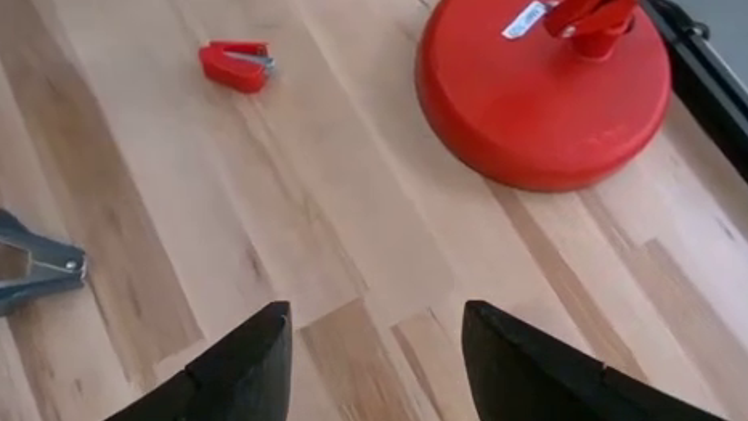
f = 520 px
Needed: the hand-frame displacement taking the fingertips to the small red stapler.
7.0 cm left / 4.0 cm up / 22.2 cm forward.
The gripper tips — how far from the grey staple remover?
Around 22.2 cm.
